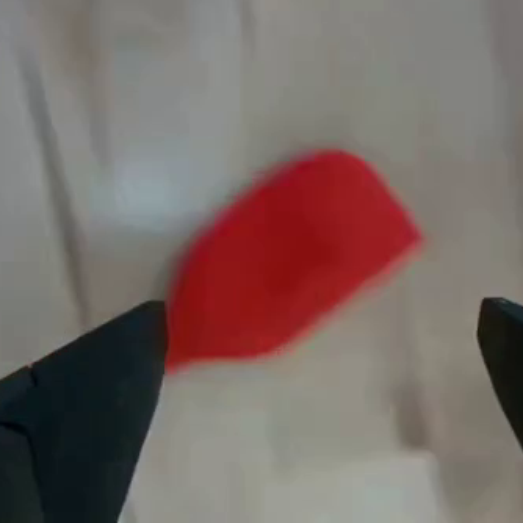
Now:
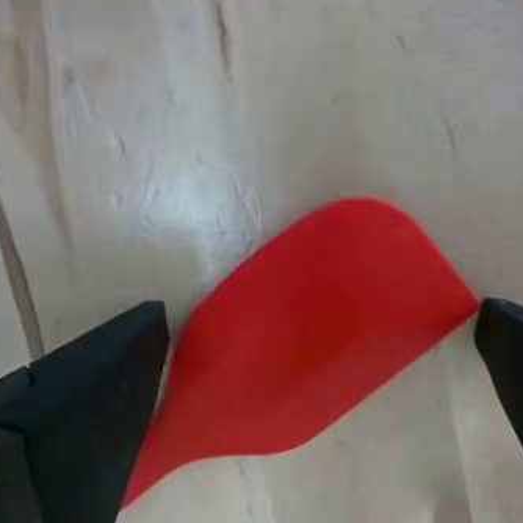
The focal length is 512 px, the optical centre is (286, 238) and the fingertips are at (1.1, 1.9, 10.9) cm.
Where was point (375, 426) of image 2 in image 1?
[344, 338]
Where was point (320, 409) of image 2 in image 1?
[297, 323]
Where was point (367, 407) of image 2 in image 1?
[336, 322]
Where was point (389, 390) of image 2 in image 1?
[353, 309]
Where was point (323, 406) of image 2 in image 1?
[300, 321]
